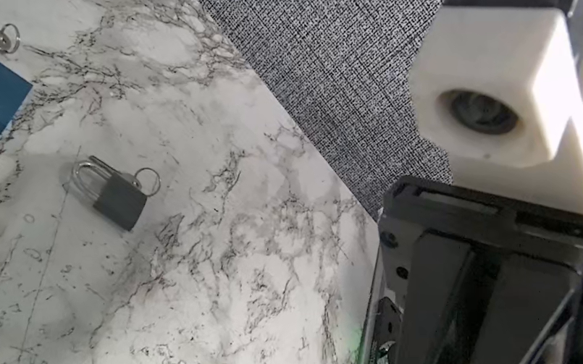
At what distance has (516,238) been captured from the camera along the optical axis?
153mm

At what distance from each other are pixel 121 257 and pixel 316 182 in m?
0.317

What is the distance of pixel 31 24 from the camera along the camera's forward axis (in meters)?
0.388

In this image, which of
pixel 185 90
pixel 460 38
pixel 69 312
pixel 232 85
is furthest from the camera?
pixel 232 85

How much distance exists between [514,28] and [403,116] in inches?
23.52

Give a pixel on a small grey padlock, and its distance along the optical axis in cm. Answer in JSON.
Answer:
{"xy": [114, 198], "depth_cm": 34.0}

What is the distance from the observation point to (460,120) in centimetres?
12.2

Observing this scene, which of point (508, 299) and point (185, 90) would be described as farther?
point (185, 90)

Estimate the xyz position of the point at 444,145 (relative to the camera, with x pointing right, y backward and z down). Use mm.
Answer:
(42, -129, -9)

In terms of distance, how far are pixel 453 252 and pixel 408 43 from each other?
54.3 centimetres

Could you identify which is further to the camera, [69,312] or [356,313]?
[356,313]

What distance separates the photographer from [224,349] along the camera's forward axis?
0.347 metres

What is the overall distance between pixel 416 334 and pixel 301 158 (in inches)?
18.38

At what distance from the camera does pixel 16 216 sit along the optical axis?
0.953 feet

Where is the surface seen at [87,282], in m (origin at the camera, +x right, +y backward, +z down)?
(-0.121, -0.299, 0.058)

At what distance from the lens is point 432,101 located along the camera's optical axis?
118 millimetres

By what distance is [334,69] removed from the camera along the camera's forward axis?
27.20 inches

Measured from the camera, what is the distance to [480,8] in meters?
0.112
